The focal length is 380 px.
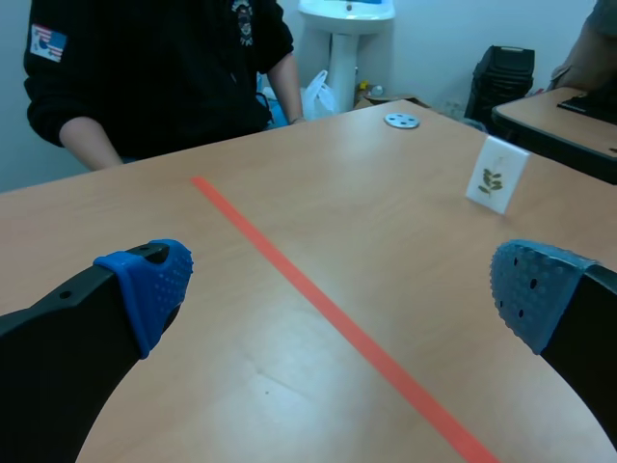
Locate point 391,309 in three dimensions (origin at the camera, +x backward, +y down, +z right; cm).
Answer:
(-39.5, 7.3, 8.3)

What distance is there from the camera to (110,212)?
487 mm

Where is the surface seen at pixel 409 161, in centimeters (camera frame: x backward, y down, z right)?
(-67.1, -13.8, 17.2)

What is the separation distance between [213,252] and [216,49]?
59.4 cm

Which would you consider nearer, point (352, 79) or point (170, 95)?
point (170, 95)

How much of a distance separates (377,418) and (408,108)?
2.484 feet

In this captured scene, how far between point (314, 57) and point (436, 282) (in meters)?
2.37

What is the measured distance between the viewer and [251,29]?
0.90 metres

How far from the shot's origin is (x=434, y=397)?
1.051ft

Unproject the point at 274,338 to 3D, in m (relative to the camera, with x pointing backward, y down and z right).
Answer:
(-0.356, 0.093, -0.036)

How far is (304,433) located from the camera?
0.950 feet

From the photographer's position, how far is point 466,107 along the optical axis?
2.48 meters

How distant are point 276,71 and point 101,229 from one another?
735 mm

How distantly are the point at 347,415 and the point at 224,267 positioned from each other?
0.21 meters

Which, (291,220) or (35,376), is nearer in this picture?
(35,376)

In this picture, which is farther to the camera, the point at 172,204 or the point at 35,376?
the point at 172,204

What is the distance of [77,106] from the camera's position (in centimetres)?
72.1

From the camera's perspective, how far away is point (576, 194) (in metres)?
0.62

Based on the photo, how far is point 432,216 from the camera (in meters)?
0.54

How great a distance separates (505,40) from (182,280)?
8.623 feet

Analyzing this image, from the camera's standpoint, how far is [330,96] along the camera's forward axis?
7.021 ft

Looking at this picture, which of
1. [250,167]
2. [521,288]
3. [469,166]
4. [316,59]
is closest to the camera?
[521,288]

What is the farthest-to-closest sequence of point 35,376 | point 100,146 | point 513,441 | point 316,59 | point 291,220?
point 316,59 → point 100,146 → point 291,220 → point 513,441 → point 35,376
